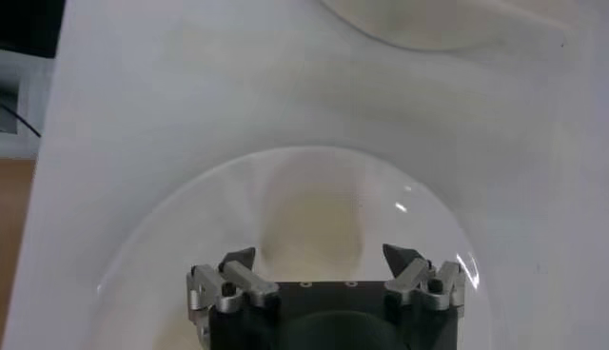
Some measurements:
Input: How far from the camera would you say pixel <166, 293> is?
1) 227mm
2) 473mm
Output: 1
Input: How distant is pixel <270, 51> from pixel <339, 143>?
1) 55mm
2) 249mm
3) 91mm
4) 151mm
Output: 3
Input: Which is farther from the spot the photo was taken from, pixel <111, 311> or pixel <593, 156>?
1) pixel <111, 311>
2) pixel <593, 156>
Output: 2
